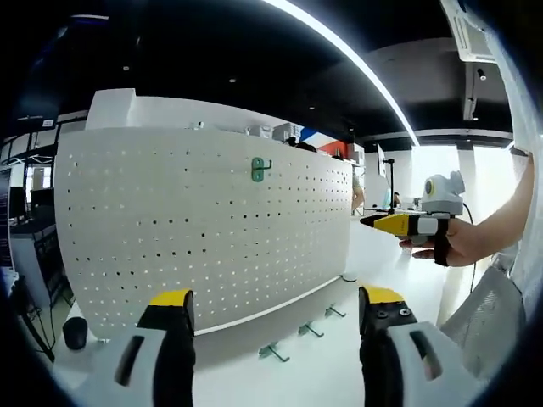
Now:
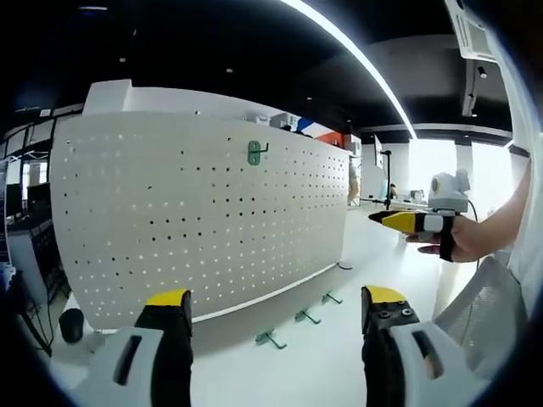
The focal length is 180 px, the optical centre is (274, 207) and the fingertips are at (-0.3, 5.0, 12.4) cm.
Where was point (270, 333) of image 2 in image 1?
[273, 346]
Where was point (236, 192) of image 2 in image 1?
[240, 208]
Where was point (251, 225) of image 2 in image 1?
[255, 241]
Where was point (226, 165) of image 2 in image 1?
[229, 182]
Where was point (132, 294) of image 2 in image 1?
[137, 307]
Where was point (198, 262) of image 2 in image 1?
[203, 277]
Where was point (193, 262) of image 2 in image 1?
[198, 277]
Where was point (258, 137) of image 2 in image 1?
[261, 153]
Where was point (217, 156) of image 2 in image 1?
[220, 173]
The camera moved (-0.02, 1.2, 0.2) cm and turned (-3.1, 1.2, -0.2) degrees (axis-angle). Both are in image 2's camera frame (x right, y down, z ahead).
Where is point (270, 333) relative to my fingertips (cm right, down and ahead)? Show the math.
Match in image 1: (273, 346)
Lens distortion: too large to triangulate
Estimated depth ≈ 26.4 cm
Right of the camera ≈ -0.7 cm
Down from the camera ≈ 22.6 cm
Offset = (right, down, depth) - fingertips = (-0.7, 22.6, 26.4) - (-0.3, 5.0, 12.4) = (-0.4, 17.6, 14.0) cm
Between the fingers? no
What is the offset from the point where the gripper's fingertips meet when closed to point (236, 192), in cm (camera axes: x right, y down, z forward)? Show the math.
Match in image 1: (240, 208)
Lens distortion: small
Corrected for the turn = (240, 208) rotated by (3.1, -1.2, 0.2) degrees = (236, 198)
Parallax in y = 198 - 192 = 6 px, too small to triangulate
Estimated depth ≈ 30.4 cm
Right of the camera ≈ -6.6 cm
Down from the camera ≈ -2.6 cm
Offset = (right, down, depth) - fingertips = (-6.6, -2.6, 30.4) - (-0.3, 5.0, 12.4) = (-6.3, -7.6, 18.0) cm
Between the fingers? no
